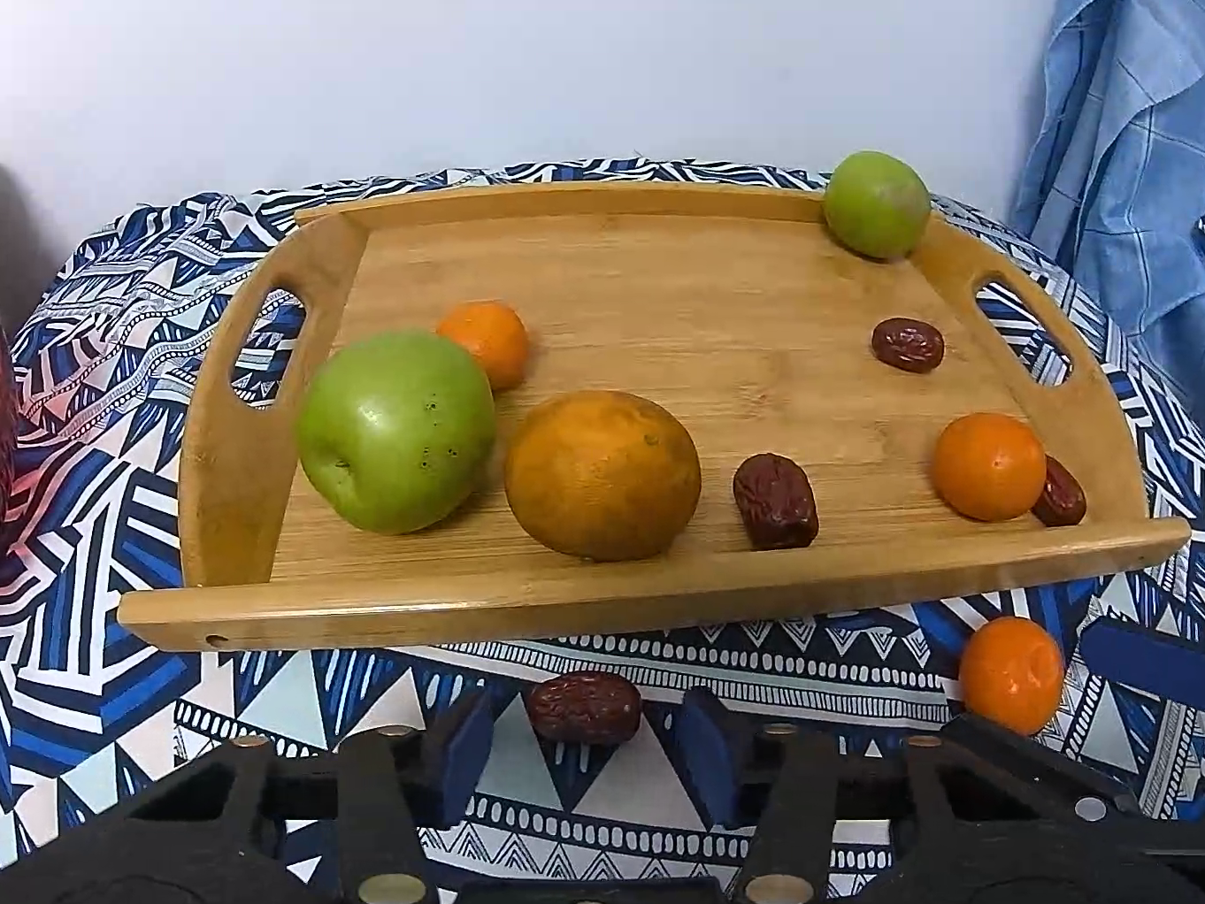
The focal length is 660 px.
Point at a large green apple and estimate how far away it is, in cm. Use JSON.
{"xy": [397, 428], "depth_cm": 15.8}
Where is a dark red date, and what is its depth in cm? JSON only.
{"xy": [586, 707], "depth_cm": 16.0}
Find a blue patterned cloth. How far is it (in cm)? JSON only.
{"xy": [104, 532], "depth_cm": 21.1}
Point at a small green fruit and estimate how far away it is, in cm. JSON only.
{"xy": [875, 203], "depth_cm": 27.9}
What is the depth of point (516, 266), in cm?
28.8
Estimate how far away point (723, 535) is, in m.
0.197
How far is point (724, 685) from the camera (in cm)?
17.9
